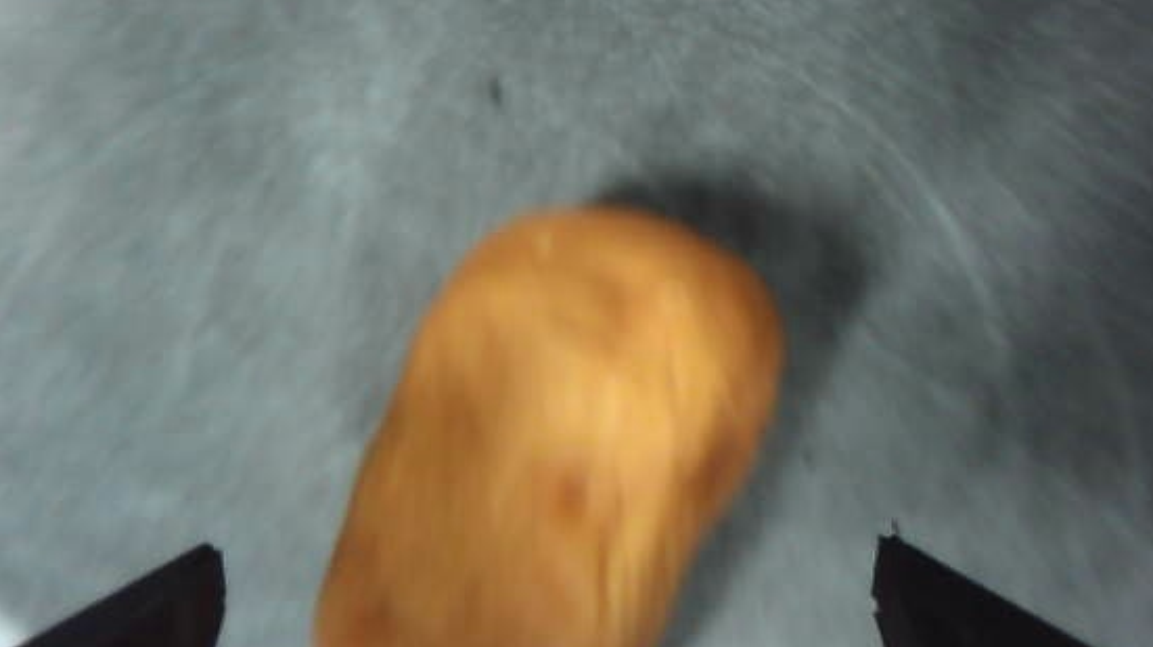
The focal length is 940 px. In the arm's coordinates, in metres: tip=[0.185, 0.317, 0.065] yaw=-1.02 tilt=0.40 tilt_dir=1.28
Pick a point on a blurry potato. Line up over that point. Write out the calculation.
Blurry potato: pixel (553, 505)
Spot straight below the gripper: (555, 573)
Gap right in the picture ≈ 0.002 m
Gap up in the picture ≈ 0.011 m
Picture right, in the arm's axes = (cos(yaw), sin(yaw)) = (cos(-1.02), sin(-1.02)) = (0.523, -0.852)
Picture up, in the arm's axes = (-sin(yaw), cos(yaw)) = (0.852, 0.523)
Move = gap right × picture right + gap up × picture up = 0.002 × (0.523, -0.852) + 0.011 × (0.852, 0.523) = (0.010, 0.004) m
Target = tip + move = (0.185, 0.317) + (0.010, 0.004) = (0.195, 0.321) m
Distance to move = √(0.010² + 0.004²) = 0.011 m
Lined up to begin with (within 0.02 m)? 0.011 < 0.02, so yes
